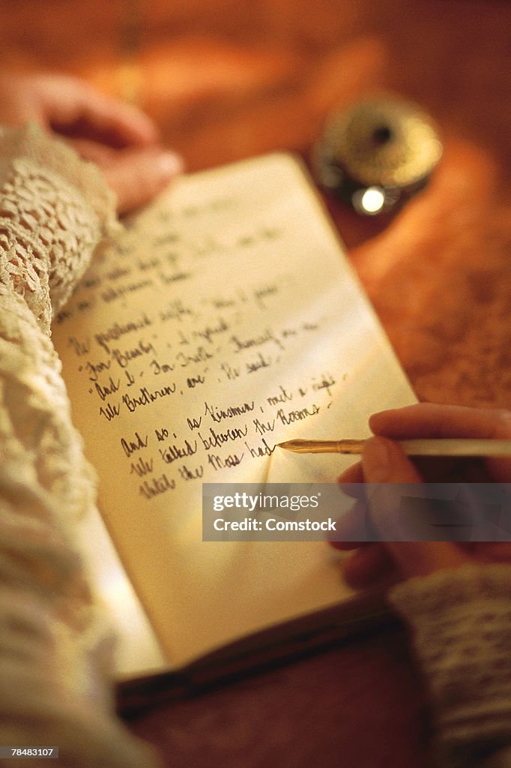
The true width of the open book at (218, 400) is 13 cm.
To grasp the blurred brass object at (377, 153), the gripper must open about 5 cm.
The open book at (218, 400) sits 28 cm from the camera.
